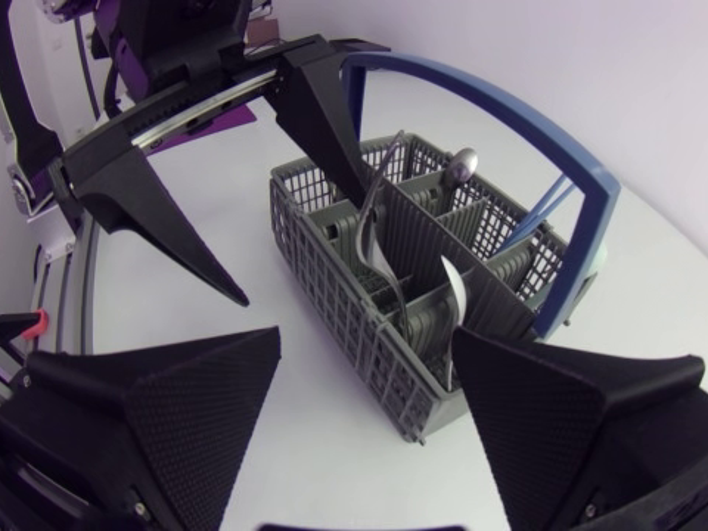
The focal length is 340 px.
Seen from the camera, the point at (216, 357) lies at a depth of 0.067 m.
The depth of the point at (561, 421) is 0.049 m.
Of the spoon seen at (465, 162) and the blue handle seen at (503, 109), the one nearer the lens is the blue handle.
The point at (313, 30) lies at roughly 1.404 m from the camera.
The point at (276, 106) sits 0.168 m from the camera.
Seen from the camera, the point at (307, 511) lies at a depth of 0.191 m.
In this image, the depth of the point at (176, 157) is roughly 0.524 m.
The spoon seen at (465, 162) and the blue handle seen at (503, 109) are 0.137 m apart.
